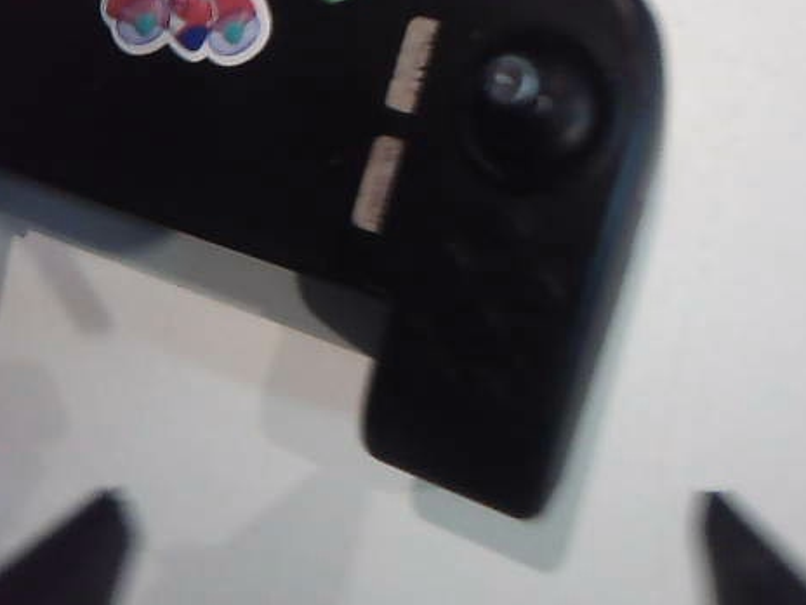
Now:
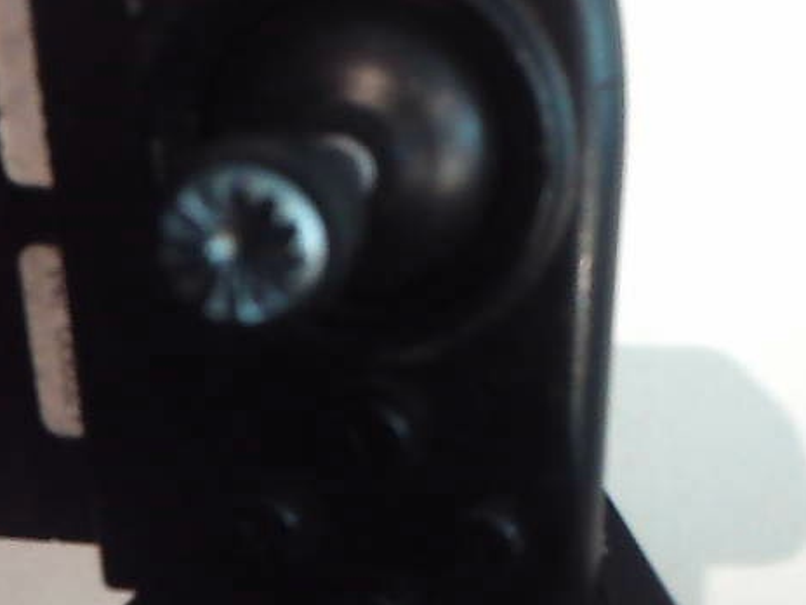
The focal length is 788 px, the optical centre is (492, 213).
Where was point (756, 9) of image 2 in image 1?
out of view
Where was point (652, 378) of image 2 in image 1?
[731, 290]
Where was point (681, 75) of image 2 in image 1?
[784, 104]
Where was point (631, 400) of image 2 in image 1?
[714, 303]
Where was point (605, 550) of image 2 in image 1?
on the gripper
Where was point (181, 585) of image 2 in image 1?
on the gripper
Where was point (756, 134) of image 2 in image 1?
out of view
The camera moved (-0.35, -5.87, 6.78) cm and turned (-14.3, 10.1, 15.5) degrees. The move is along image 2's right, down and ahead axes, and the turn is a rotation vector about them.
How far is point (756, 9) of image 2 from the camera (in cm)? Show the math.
Match in image 1: out of view, so can't triangulate
Depth ≈ 8.9 cm
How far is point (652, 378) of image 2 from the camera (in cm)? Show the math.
Match in image 1: (731, 290)
Lens distortion: small
Without the rotation = (731, 290) rotated by (14.3, -10.1, -15.5) degrees = (574, 48)
Parallax in y = 48 − 378 = -330 px
Pixels from centre = 48 − 213 = -165 px
Depth = (focal length × move down − pixels from centre × move ahead) / parallax = (788 × (-5.87) − (-165) × 6.78) / (-330) = (-4625.56 − (-1118.7)) / (-330) = -3506.86 / (-330) = 10.6 cm
